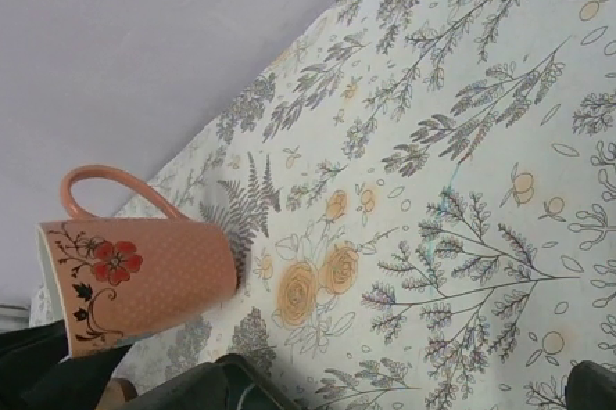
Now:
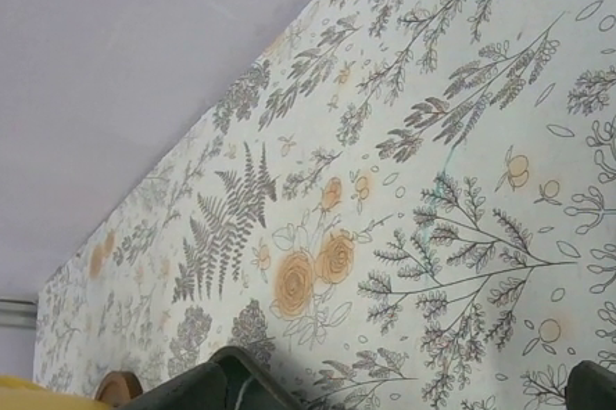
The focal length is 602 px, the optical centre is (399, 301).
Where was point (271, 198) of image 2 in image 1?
[274, 209]
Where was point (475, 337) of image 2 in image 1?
[478, 348]
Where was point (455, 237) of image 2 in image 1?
[460, 250]
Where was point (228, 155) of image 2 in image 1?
[231, 165]
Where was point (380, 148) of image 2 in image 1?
[386, 162]
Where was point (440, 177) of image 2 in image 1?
[446, 192]
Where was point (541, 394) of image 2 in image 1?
[544, 404]
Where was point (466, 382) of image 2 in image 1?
[469, 392]
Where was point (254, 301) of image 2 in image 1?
[255, 309]
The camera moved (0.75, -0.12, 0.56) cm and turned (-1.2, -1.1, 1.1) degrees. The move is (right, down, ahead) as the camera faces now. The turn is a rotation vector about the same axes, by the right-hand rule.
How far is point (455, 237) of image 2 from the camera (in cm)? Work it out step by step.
Same point in image 1: (460, 250)
Lens distortion: small
With the camera's turn undone = (460, 250) rotated by (1.2, 1.1, -1.1) degrees = (471, 236)
Disparity in x = 471 - 455 = 16 px
Pixels from centre = 471 - 399 = 72 px
Depth = (focal length * move right - pixels from centre * move ahead) / disparity = (602 * 0.75 - 72 * 0.56) / 16 = (451.5 - 40.32) / 16 = 411.18 / 16 = 25.7 cm
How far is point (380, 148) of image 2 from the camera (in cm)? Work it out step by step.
Same point in image 1: (386, 162)
Lens distortion: small
With the camera's turn undone = (386, 162) rotated by (1.2, 1.1, -1.1) degrees = (395, 149)
Disparity in x = 395 - 380 = 15 px
Pixels from centre = 395 - 399 = -4 px
Depth = (focal length * move right - pixels from centre * move ahead) / disparity = (602 * 0.75 - (-4) * 0.56) / 15 = (451.5 - (-2.24)) / 15 = 453.74 / 15 = 30.2 cm
